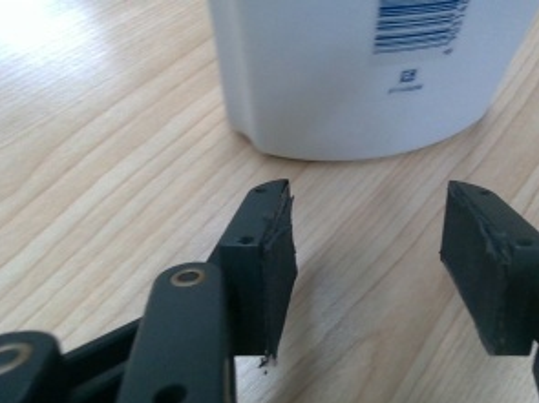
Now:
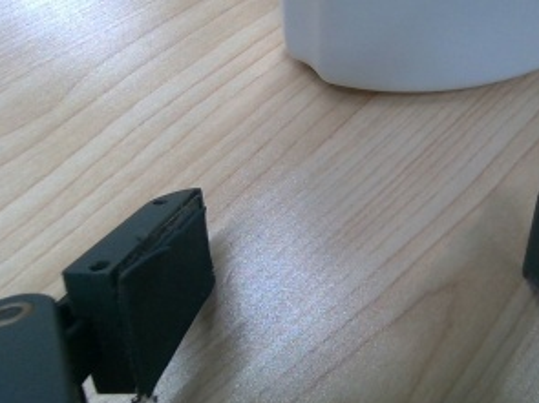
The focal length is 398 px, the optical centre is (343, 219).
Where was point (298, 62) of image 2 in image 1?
[239, 135]
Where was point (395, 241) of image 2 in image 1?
[329, 297]
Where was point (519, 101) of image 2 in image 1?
[435, 162]
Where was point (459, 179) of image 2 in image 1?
[383, 238]
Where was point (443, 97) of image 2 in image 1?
[369, 162]
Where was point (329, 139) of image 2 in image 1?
hidden
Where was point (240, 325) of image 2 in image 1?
hidden
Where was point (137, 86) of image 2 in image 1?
[97, 164]
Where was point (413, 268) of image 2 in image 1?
[345, 320]
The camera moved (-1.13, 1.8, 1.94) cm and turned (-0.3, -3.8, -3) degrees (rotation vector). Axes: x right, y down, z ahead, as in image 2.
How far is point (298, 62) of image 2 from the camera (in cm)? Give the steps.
Match in image 1: (239, 135)
Lens distortion: small
Corrected for the turn = (239, 135) rotated by (0.3, 3.8, 3) degrees = (271, 129)
Disparity in y = 129 − 62 = 67 px
Pixels from centre = 129 − 219 = -90 px
Depth = (focal length × move down − pixels from centre × move ahead) / disparity = (398 × 1.8 − (-90) × 1.94) / 67 = (716.4 − (-174.6)) / 67 = 891 / 67 = 13.3 cm
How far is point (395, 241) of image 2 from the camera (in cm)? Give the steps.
Match in image 1: (329, 297)
Lens distortion: small
Corrected for the turn = (329, 297) rotated by (0.3, 3.8, 3) degrees = (351, 295)
Disparity in y = 295 − 241 = 54 px
Pixels from centre = 295 − 219 = 76 px
Depth = (focal length × move down − pixels from centre × move ahead) / disparity = (398 × 1.8 − 76 × 1.94) / 54 = (716.4 − 147.44) / 54 = 568.96 / 54 = 10.5 cm
